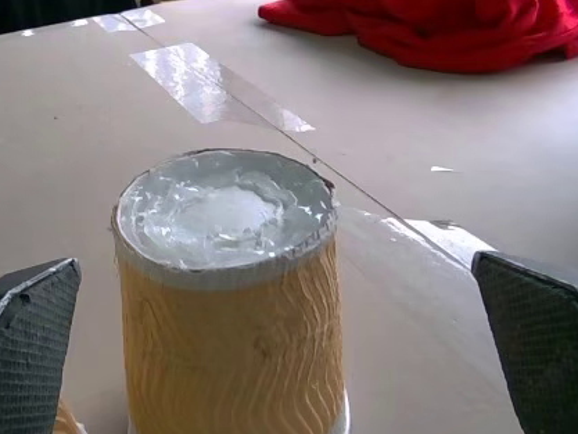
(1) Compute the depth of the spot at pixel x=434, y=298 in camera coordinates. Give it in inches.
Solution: About 9 in.
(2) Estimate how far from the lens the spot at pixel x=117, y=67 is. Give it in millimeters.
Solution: Close to 455 mm.
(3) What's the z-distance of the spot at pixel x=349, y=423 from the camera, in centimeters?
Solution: 17 cm or so.
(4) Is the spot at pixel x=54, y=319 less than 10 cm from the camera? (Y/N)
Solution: Y
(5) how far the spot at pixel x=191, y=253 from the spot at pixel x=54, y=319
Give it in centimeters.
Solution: Around 4 cm, point to point.
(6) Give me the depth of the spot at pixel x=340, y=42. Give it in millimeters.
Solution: Looks like 498 mm.
